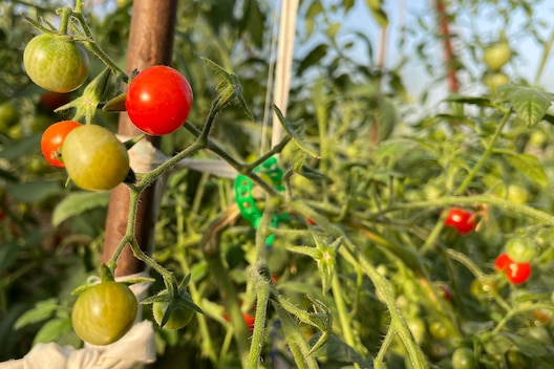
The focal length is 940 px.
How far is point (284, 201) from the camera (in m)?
0.440
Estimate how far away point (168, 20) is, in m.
0.425
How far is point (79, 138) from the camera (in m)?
0.295
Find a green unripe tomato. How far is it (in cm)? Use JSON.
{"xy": [94, 158], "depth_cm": 29.2}
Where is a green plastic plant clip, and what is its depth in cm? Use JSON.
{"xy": [249, 198], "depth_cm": 47.5}
